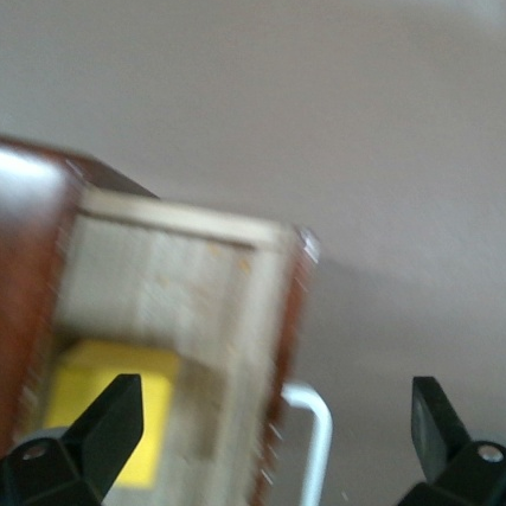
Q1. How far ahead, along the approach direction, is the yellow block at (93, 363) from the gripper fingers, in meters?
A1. 0.045 meters

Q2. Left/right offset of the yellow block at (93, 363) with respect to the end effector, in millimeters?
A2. left: 87 millimeters

